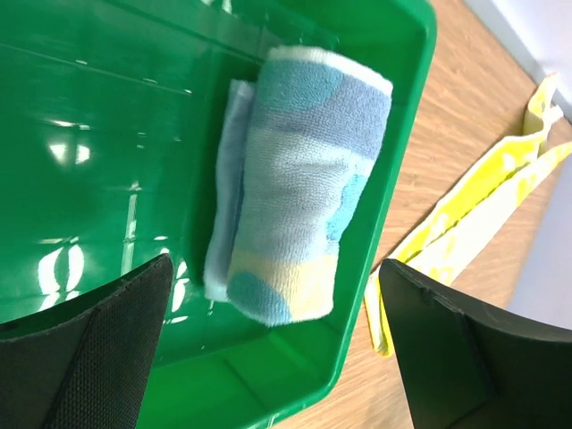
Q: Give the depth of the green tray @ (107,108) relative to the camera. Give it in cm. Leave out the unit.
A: 15.4
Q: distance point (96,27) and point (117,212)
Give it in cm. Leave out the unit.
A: 8.1
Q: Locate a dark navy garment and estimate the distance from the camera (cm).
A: Can't see any dark navy garment
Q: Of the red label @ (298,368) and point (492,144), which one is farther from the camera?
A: Not found
